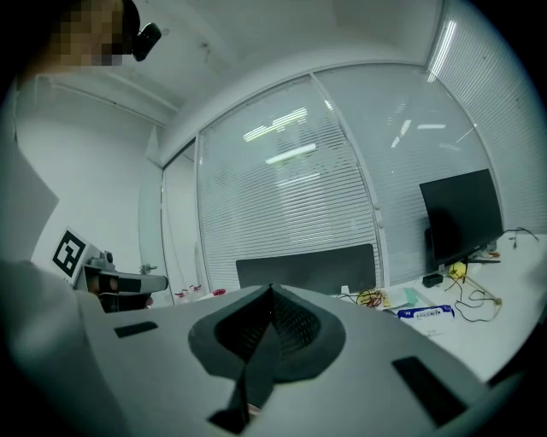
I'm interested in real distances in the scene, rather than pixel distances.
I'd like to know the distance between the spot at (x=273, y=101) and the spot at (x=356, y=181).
88.5 centimeters
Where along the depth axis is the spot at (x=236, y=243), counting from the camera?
85.0 centimeters
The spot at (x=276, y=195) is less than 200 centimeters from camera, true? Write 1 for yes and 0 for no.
1
